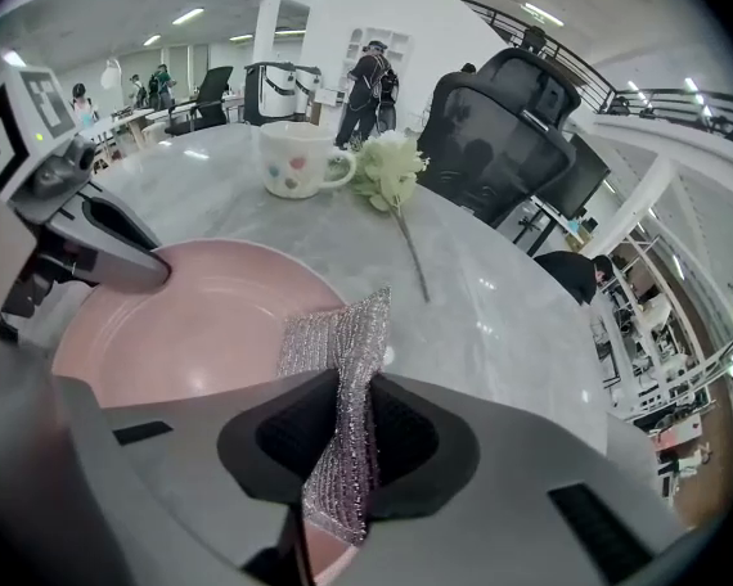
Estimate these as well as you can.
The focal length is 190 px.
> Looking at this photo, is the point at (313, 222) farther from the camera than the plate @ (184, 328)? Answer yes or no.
yes
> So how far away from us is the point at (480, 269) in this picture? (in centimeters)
28.0
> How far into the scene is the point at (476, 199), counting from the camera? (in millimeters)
632
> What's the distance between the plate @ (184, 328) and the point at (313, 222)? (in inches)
7.1
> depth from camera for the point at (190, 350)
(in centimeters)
11.4
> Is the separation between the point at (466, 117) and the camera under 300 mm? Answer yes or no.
no
